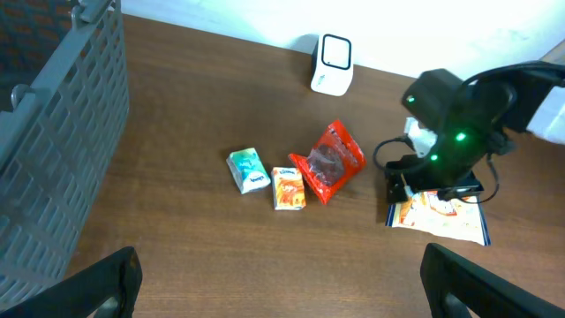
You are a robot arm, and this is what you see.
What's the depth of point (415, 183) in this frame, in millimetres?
437
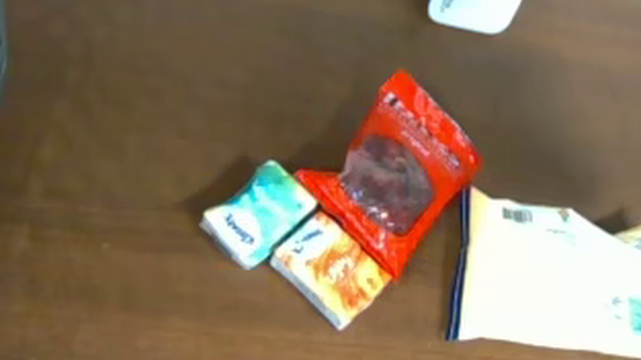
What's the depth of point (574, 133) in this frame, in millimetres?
642
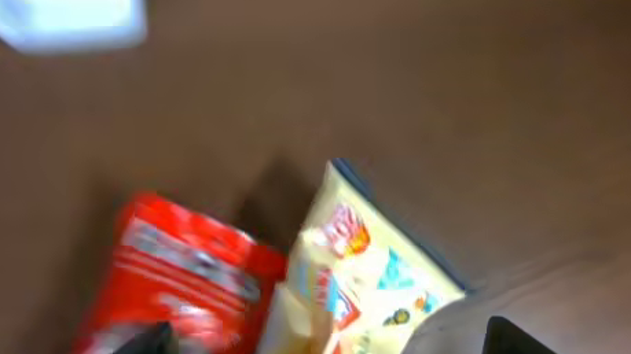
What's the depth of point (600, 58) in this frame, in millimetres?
468
